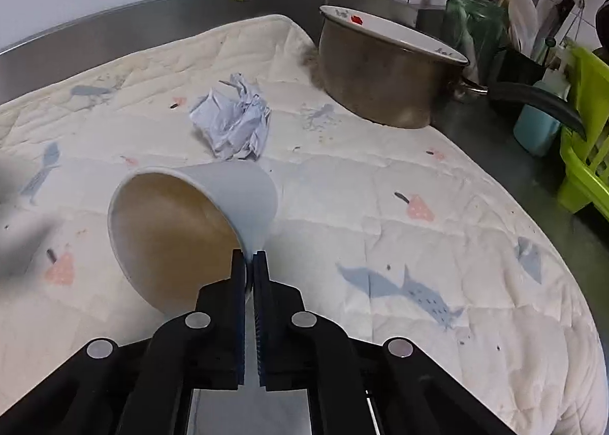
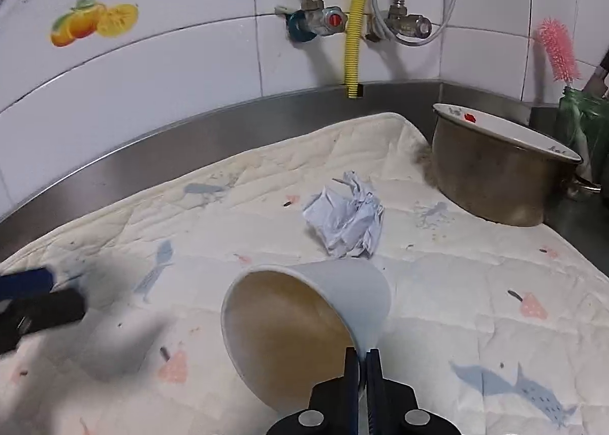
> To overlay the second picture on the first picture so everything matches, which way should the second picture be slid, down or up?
Up
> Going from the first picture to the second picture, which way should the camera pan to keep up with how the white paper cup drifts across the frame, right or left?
Right
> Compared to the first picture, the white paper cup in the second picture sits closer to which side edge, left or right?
Right
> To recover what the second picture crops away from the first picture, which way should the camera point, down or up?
Down
